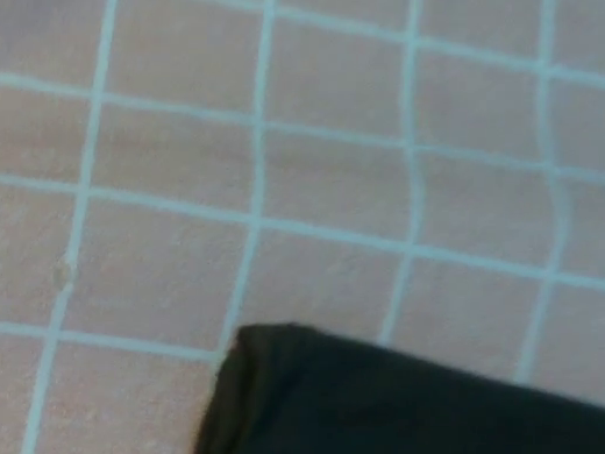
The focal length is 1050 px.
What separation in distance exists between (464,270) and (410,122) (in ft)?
0.164

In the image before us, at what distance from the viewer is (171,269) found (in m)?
0.292

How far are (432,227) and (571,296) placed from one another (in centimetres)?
5.0

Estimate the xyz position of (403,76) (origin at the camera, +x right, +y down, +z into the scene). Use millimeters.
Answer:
(32, -47, 334)

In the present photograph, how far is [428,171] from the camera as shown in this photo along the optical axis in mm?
319

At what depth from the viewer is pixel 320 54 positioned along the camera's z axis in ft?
1.075

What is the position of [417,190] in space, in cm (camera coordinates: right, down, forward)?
(3.4, -1.1, 31.5)

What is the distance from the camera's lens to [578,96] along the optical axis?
0.352 metres

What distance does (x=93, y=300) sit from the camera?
284mm

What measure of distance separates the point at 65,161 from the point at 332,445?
4.24 inches

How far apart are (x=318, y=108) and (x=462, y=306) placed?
0.074m

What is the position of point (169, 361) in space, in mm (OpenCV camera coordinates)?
(-37, 37, 289)

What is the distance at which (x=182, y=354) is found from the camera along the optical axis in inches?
11.42

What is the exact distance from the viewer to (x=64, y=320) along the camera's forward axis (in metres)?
0.281

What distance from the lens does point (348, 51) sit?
33.0 cm

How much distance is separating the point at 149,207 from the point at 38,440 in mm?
70

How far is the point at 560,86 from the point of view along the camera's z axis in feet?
1.150

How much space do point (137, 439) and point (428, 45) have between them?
0.154 metres
